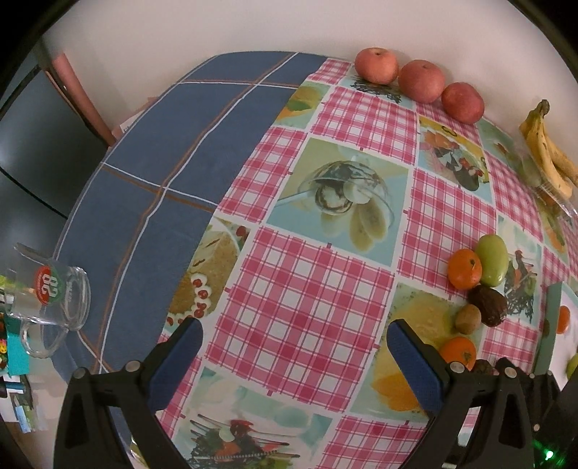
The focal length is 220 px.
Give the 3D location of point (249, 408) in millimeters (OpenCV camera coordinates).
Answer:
(-34, 122, 142)

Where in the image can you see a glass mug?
(54, 299)

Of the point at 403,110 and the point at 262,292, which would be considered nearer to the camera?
the point at 262,292

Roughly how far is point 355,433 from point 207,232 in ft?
0.716

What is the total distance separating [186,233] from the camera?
0.192 m

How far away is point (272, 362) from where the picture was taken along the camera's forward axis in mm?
154

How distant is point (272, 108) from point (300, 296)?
23.6 centimetres

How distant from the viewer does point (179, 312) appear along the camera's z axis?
0.556ft

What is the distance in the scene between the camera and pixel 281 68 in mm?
285

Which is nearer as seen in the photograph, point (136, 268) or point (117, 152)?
point (136, 268)

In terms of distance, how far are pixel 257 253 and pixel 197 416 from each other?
0.506ft

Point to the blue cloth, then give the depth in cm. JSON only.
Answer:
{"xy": [145, 162], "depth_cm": 23.0}

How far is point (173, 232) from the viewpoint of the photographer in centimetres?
19.3

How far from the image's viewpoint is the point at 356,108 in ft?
0.755

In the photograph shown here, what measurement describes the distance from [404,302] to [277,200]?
141mm

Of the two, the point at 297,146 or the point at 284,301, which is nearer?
the point at 284,301

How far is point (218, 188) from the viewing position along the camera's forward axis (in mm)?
205

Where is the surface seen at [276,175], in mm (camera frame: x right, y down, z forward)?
(-16, -77, 206)

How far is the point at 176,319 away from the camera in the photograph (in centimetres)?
16.7
